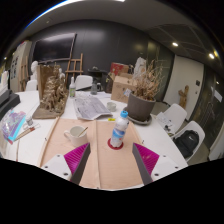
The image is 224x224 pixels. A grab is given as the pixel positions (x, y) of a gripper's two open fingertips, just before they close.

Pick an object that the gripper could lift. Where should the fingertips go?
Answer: [[115, 116], [129, 121]]

